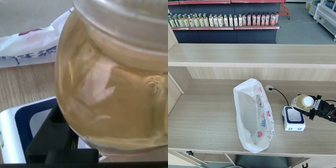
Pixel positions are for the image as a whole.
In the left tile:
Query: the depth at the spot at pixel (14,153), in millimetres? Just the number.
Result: 153
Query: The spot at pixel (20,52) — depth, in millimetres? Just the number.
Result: 207
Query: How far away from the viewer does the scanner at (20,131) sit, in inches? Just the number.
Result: 6.3
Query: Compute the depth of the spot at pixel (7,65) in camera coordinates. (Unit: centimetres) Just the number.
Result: 24.7
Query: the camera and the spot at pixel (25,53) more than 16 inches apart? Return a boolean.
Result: False
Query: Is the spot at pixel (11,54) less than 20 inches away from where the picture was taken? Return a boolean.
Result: True
